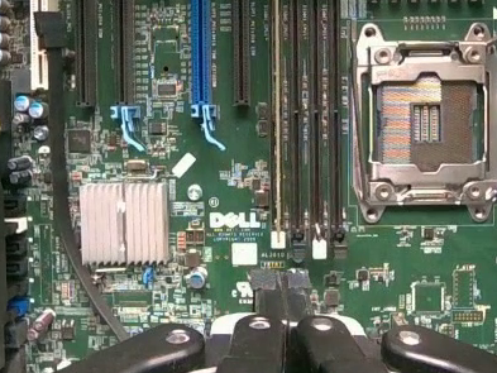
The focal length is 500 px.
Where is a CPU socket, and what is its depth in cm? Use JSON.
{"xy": [424, 103], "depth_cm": 25.7}
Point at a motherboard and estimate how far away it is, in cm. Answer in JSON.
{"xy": [301, 95], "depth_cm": 25.9}
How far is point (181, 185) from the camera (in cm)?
26.5
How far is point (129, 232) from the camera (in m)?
0.256
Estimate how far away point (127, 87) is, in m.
0.257
